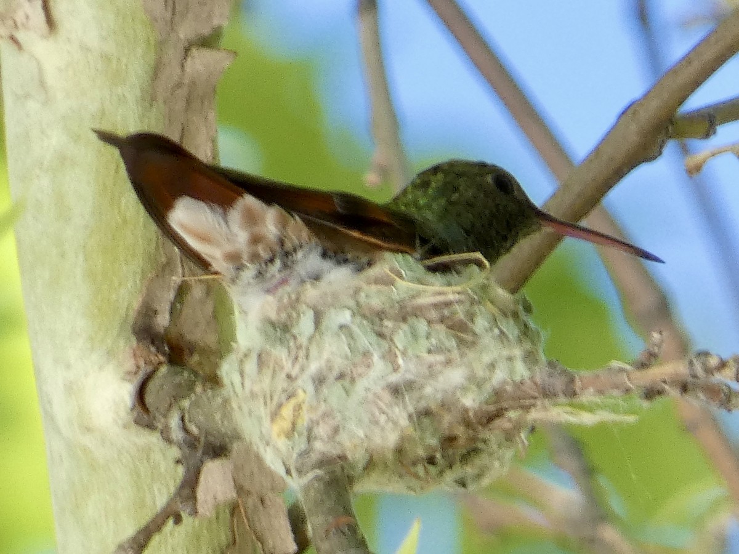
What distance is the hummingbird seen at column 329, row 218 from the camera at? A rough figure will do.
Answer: 17 cm
